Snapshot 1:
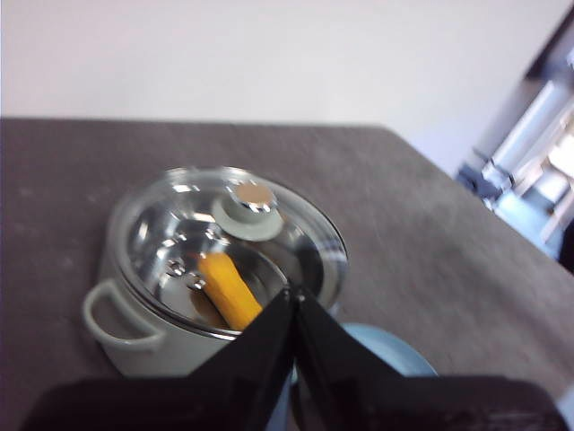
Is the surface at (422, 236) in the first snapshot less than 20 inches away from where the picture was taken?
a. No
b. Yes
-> a
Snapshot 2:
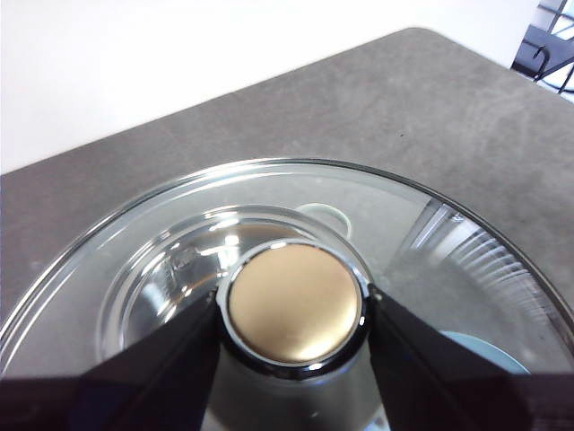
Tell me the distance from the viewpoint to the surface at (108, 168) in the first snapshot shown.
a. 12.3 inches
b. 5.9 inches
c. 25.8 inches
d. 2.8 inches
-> c
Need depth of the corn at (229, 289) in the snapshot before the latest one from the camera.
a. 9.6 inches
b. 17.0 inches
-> b
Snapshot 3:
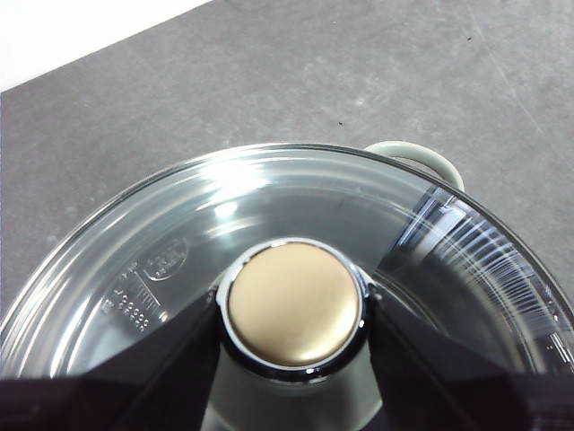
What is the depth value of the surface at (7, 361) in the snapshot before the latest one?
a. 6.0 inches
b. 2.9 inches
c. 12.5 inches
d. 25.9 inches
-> a
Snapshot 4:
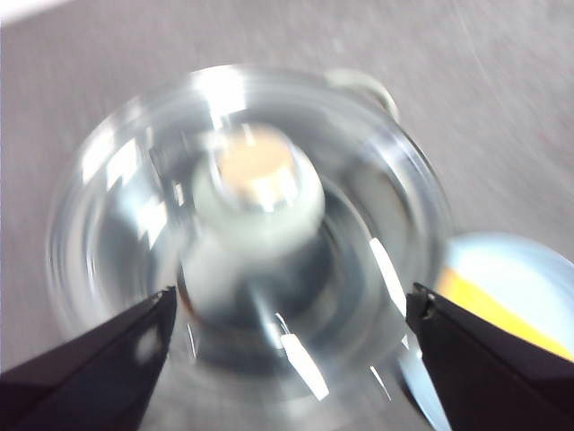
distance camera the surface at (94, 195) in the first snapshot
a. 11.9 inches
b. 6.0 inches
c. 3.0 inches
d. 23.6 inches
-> d
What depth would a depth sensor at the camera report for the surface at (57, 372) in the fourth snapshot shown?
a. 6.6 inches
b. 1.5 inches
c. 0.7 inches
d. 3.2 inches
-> d
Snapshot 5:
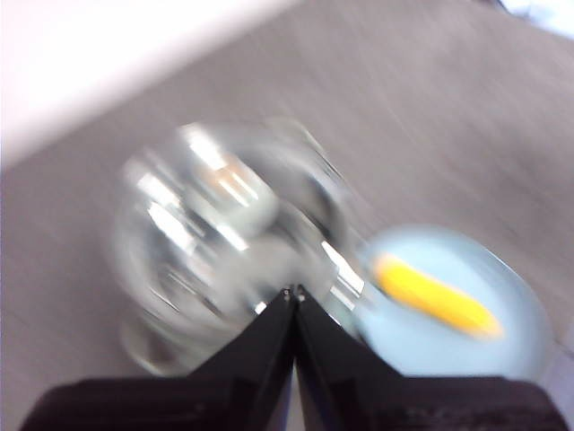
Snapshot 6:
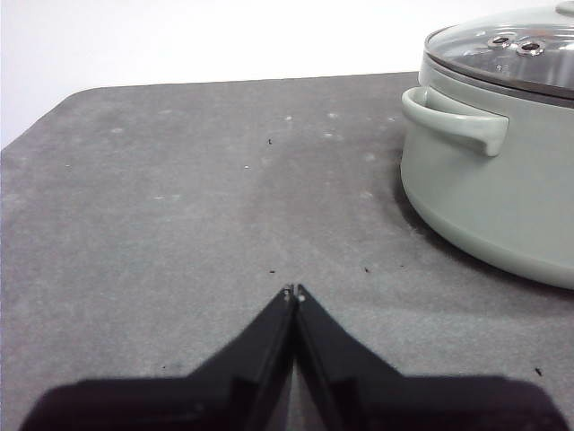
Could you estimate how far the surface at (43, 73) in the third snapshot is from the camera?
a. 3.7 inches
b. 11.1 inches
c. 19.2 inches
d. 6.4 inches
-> c
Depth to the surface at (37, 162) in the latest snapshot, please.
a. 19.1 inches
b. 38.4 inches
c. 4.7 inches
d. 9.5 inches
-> a
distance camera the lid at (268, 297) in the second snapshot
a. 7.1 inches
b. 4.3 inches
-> b
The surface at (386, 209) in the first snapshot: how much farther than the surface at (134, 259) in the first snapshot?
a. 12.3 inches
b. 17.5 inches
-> b
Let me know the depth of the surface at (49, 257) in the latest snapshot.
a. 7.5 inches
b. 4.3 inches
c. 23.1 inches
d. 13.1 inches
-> d
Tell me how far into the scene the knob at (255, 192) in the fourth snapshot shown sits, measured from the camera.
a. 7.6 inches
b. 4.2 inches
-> a
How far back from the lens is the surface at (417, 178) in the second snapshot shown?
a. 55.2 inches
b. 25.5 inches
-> b
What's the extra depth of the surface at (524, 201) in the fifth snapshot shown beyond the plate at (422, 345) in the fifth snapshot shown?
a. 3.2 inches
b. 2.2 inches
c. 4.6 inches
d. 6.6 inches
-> c
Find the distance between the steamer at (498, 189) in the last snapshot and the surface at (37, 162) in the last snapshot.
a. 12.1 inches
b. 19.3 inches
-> b
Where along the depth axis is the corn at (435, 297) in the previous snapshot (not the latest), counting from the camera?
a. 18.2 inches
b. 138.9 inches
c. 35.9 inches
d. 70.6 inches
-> a
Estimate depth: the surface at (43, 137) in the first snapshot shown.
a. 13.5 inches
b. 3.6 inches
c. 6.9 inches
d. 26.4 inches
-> d
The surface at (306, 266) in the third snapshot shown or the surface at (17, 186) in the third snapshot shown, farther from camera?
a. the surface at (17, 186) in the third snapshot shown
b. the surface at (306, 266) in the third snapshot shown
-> a
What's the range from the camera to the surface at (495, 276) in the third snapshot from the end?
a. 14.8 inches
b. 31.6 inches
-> a
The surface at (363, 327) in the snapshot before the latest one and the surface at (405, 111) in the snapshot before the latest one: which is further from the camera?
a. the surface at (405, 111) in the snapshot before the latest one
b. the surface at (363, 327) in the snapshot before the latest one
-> a
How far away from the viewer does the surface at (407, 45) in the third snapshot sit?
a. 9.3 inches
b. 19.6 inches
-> b
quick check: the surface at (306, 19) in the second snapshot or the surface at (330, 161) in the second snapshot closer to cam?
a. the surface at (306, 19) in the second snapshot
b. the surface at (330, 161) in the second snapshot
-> b
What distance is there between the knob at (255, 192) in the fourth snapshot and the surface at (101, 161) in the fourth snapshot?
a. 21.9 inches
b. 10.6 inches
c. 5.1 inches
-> c
